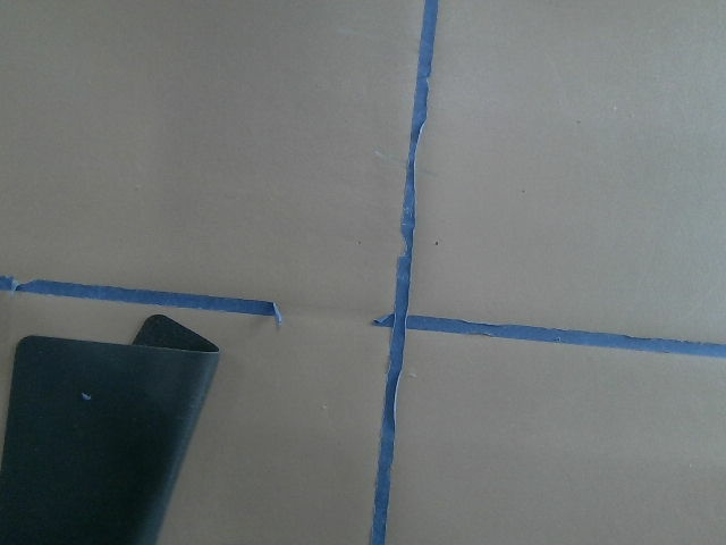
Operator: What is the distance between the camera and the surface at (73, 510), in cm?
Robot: approx. 35.3 centimetres
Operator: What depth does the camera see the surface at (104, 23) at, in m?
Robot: approx. 0.377 metres
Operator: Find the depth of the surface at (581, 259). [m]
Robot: approx. 0.377 metres
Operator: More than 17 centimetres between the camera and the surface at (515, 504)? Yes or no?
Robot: yes
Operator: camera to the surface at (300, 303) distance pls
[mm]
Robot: approx. 369 millimetres
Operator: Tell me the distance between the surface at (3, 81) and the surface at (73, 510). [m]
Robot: approx. 0.304 metres
